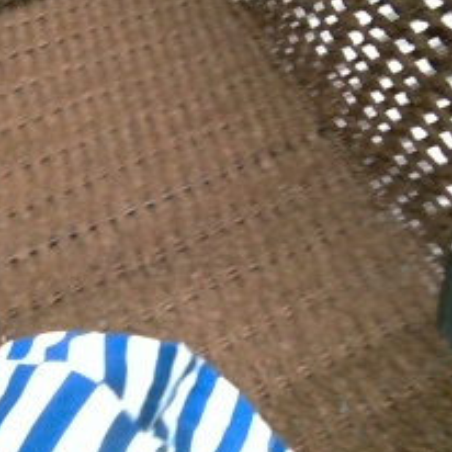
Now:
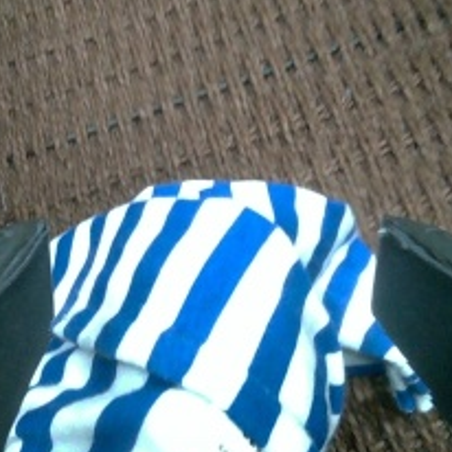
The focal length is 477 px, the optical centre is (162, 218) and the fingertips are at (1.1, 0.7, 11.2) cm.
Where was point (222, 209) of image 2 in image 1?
[56, 370]
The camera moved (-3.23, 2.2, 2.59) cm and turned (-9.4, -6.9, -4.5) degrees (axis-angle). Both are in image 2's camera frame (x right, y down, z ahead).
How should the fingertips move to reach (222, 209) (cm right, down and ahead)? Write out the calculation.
Same point in image 1: (56, 370)
Lens distortion: small
Without the rotation = (56, 370) rotated by (9.4, 6.9, 4.5) degrees = (110, 279)
Disparity in x = 110 − 222 = -112 px
Pixels from centre = 110 − 162 = -52 px
Depth = (focal length × move right − pixels from centre × move ahead) ÷ disparity = (477 × (-3.23) − (-52) × 2.59) ÷ (-112) = (-1540.71 − (-134.68)) ÷ (-112) = -1406.03 ÷ (-112) = 12.6 cm
Right of the camera = (x − centre x) × depth ÷ focal length = (222 − 162) × 12.6 ÷ 477 = 1.6 cm
Down from the camera = (y − centre y) × depth ÷ focal length = (209 − 218) × 12.6 ÷ 477 = -0.2 cm
Offset = (right, down, depth) − fingertips = (1.6, -0.2, 12.6) − (1.1, 0.7, 11.2) = (0.5, -0.9, 1.4) cm
Between the fingers? maybe
